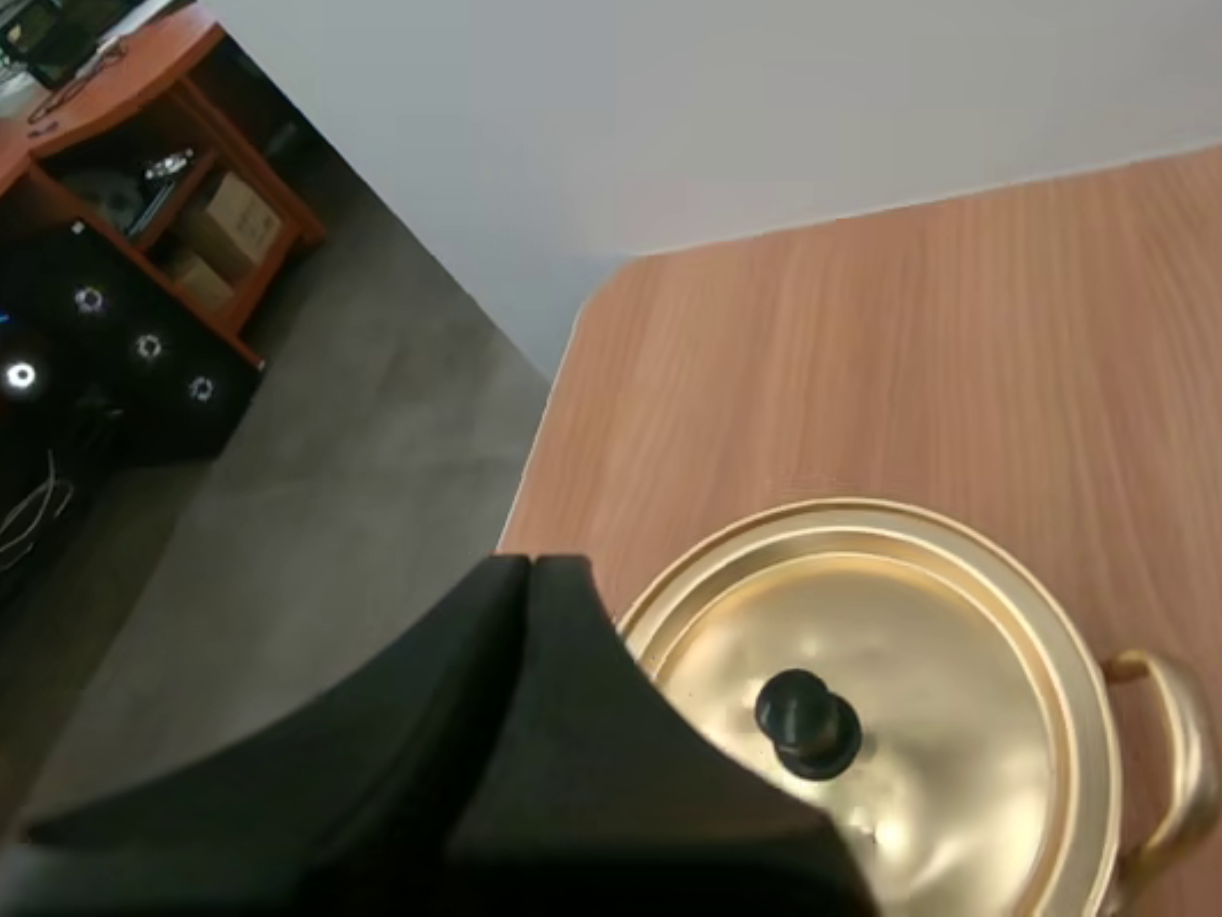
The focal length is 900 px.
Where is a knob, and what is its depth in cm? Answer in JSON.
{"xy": [809, 720], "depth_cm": 25.4}
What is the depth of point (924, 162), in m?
0.486
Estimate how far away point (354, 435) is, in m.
1.857
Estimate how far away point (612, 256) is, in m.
0.608
